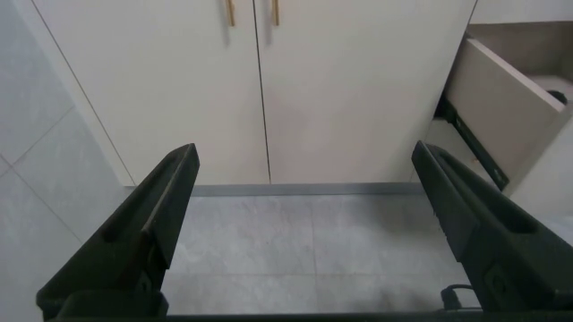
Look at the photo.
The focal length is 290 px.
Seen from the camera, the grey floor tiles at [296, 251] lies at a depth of 86 cm.
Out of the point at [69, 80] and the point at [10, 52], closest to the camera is the point at [10, 52].
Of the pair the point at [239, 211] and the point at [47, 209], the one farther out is the point at [239, 211].
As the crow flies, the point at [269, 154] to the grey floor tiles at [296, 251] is 30 cm.
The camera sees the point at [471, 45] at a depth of 60 cm.
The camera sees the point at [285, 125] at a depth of 75 cm.
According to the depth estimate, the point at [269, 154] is 82 cm from the camera.
